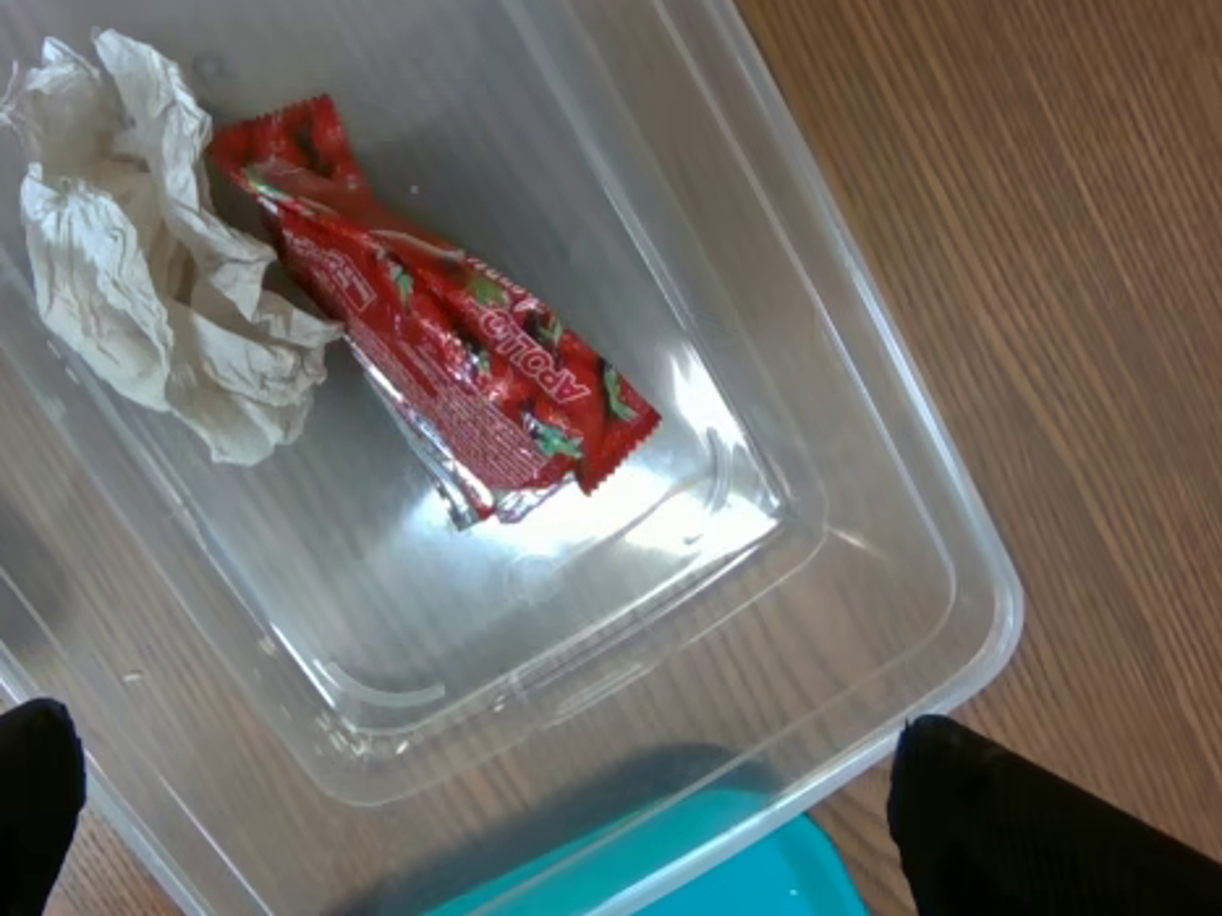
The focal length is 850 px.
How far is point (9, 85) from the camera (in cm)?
24.6
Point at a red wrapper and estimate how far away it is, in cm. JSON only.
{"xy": [519, 406], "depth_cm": 22.4}
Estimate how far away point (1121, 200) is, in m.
0.270
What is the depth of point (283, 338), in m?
0.228
